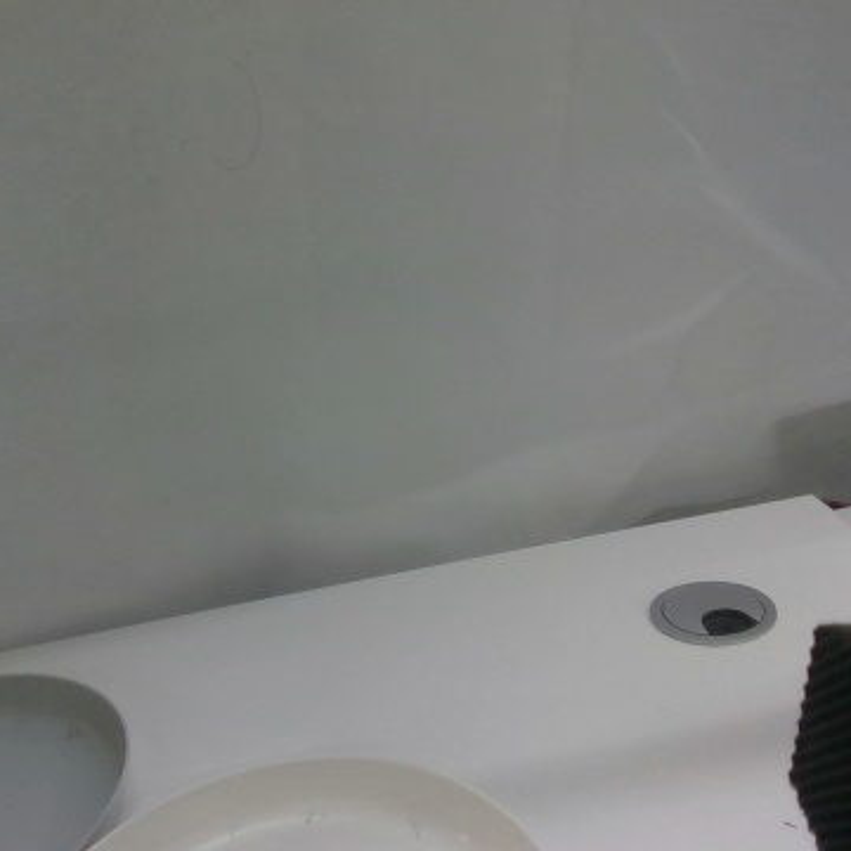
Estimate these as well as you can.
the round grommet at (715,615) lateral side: right
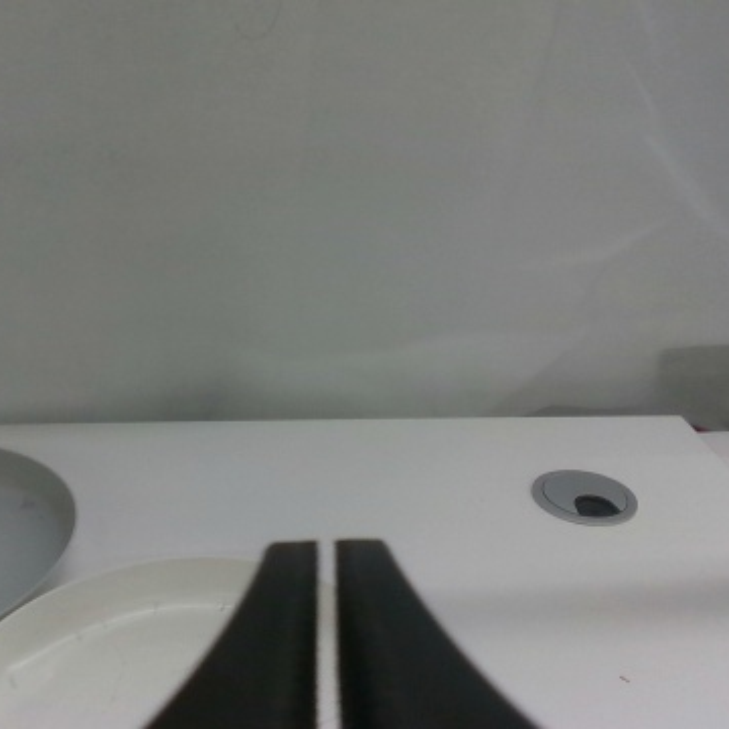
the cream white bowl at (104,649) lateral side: left
